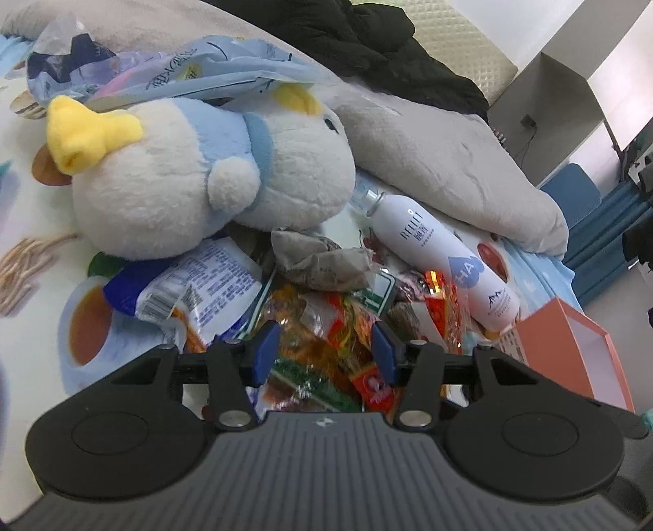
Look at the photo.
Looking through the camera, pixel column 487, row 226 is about 19.1 inches away.
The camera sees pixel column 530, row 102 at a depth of 61.9 inches.
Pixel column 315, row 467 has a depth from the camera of 1.8 inches.
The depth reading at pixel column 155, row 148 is 4.9 inches.
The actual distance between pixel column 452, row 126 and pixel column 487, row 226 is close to 8.9 inches.
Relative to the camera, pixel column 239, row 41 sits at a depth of 7.9 inches.
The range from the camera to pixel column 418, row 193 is 16.6 inches.
